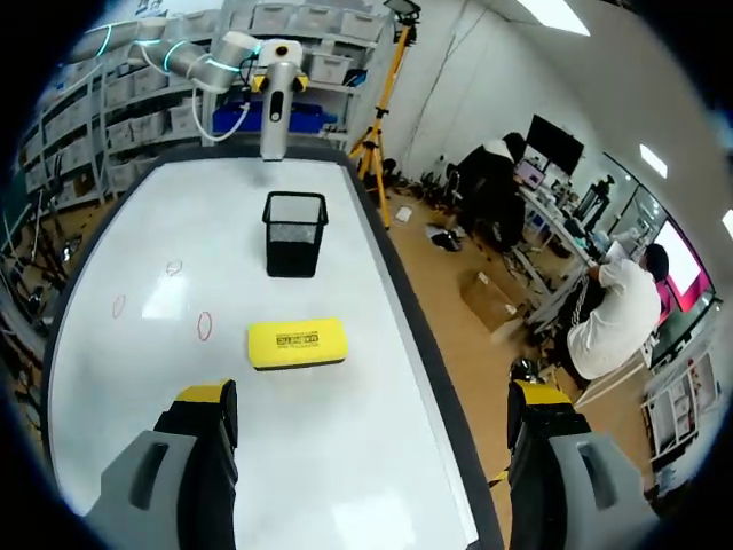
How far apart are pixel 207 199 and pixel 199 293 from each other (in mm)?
248

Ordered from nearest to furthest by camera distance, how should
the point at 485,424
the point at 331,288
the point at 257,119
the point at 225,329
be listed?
the point at 225,329
the point at 331,288
the point at 485,424
the point at 257,119

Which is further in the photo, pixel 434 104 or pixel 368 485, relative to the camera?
pixel 434 104

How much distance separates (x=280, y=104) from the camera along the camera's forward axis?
0.294m

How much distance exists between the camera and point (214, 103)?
44.19 inches

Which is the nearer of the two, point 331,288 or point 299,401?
point 299,401

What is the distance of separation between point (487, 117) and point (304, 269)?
3.187 m

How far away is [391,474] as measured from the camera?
192 millimetres

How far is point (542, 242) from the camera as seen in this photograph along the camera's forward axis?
2.568 m

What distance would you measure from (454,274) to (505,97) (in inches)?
99.04

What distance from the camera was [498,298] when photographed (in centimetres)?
134.7

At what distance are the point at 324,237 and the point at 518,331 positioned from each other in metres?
1.716

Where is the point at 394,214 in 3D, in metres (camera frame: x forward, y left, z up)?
(2.128, -0.201, 0.591)

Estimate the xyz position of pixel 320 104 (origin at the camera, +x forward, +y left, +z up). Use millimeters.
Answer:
(1749, 477, 1601)

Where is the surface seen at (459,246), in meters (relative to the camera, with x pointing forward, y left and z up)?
(2.045, -0.780, 0.297)

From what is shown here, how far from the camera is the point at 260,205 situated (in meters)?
0.423

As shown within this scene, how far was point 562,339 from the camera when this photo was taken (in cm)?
96.4

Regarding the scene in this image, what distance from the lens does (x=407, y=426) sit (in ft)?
0.770

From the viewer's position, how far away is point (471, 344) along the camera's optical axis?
1.368 meters

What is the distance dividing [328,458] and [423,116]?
2.845m

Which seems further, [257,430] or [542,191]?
[542,191]

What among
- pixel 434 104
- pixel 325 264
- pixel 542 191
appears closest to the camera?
pixel 325 264

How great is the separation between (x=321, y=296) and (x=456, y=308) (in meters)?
1.373
